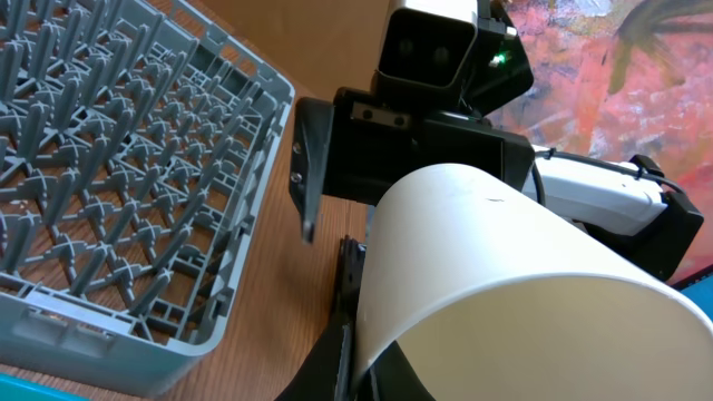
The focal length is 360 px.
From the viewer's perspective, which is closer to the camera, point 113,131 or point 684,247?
point 684,247

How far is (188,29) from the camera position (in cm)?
58.2

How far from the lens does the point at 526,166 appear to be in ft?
0.652

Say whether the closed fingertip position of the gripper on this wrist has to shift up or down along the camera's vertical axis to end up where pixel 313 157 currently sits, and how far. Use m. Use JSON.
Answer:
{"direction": "up", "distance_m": 0.055}

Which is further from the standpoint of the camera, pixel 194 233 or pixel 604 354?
pixel 194 233

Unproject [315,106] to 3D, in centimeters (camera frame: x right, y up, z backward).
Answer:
(-2.2, 5.0, -19.2)

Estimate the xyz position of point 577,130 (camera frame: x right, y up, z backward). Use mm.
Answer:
(600, 193, -980)

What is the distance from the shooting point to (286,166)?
668mm

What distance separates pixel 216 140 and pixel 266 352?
12.62 inches

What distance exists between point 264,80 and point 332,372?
0.626 m

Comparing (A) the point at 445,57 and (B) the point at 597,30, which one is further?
(B) the point at 597,30

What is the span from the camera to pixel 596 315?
0.097 meters

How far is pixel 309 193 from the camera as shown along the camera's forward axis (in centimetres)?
17.0

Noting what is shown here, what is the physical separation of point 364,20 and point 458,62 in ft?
2.195

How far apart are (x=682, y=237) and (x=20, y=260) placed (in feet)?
1.961

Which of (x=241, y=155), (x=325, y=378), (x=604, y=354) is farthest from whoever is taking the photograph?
(x=241, y=155)

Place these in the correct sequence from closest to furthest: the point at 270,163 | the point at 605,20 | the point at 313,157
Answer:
the point at 313,157
the point at 270,163
the point at 605,20

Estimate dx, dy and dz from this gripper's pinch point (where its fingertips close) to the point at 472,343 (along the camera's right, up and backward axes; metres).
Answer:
(0.040, -0.015, -0.027)

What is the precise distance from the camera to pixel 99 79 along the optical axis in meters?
0.405

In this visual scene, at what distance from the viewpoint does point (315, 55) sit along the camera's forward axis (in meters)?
0.822

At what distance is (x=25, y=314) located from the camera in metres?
0.241

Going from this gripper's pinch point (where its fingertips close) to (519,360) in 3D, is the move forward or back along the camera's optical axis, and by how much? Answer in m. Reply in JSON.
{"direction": "forward", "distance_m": 0.018}

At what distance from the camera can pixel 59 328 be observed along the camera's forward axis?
25.1cm

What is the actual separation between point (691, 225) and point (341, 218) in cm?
49.6

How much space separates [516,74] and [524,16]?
696mm

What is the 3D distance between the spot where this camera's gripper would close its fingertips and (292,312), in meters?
0.429

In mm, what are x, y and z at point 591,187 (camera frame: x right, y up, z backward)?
(222, 13, -341)
